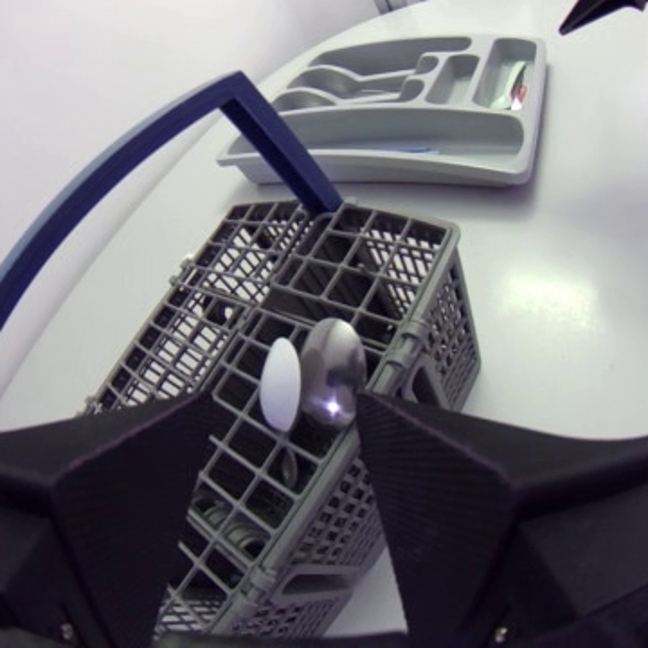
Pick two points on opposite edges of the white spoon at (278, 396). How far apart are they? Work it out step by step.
Real size ≈ 3.0 cm
Opposite edges: (276, 429), (283, 339)
Size in pixels = √((283 - 276)² + (429 - 339)²) = 90 px
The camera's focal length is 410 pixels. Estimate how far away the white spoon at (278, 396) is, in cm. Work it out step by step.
Distance = focal length × real size / size in pixels = 410 × 3.0 / 90 = 13.7 cm
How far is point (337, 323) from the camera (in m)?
0.128
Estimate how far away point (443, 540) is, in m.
0.056
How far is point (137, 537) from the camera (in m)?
0.061
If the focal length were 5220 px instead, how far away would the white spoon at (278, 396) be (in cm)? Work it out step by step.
Distance = focal length × real size / size in pixels = 5220 × 3.0 / 90 = 174.0 cm
